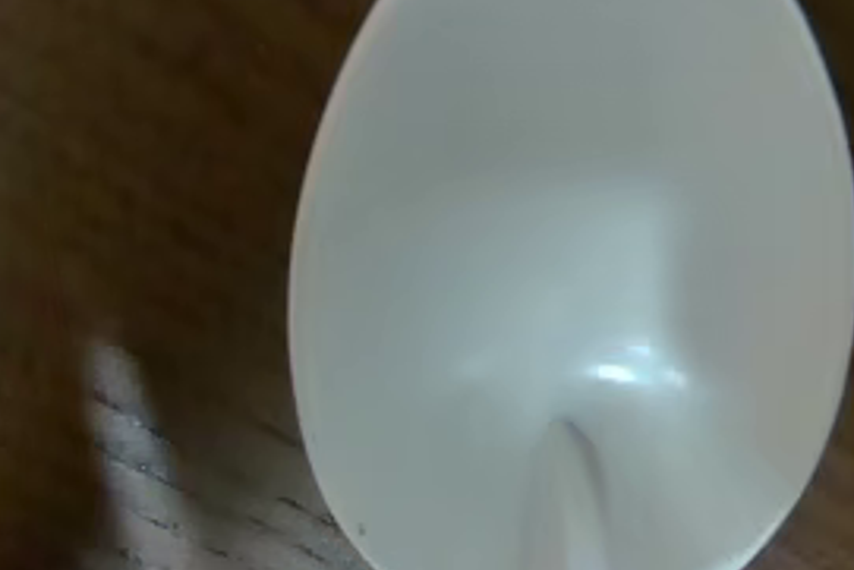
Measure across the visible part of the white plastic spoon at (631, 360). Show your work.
Physical size ≈ 4.0 cm
Edge pixels: (294, 360), (846, 360)
Size in the image = 846 - 294 = 552 px
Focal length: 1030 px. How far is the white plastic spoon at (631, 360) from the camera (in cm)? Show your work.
Distance = focal length * physical size / size in the image = 1030 * 4.0 / 552 = 7.5 cm
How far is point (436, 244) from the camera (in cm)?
7.1
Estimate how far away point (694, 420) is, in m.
0.078
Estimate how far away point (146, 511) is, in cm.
8.8
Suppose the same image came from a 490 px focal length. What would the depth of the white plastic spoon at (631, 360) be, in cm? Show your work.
Distance = focal length * physical size / size in the image = 490 * 4.0 / 552 = 3.6 cm
